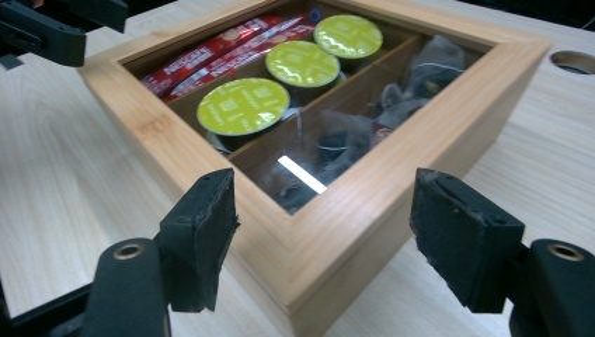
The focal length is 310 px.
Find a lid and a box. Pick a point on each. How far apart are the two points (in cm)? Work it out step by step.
Lid: pixel (244, 106), depth ≈ 17.4 cm
Box: pixel (309, 253), depth ≈ 10.8 cm
Offset across the image ≈ 7.4 cm
Depth offset = 17.4 - 10.8 = 6.6 cm
Straight-line distance = √(offset across the image² + depth offset²) = √(7.4² + 6.6²) = 9.9 cm
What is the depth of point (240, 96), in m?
0.181
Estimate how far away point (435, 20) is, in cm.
22.9
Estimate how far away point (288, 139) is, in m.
0.183
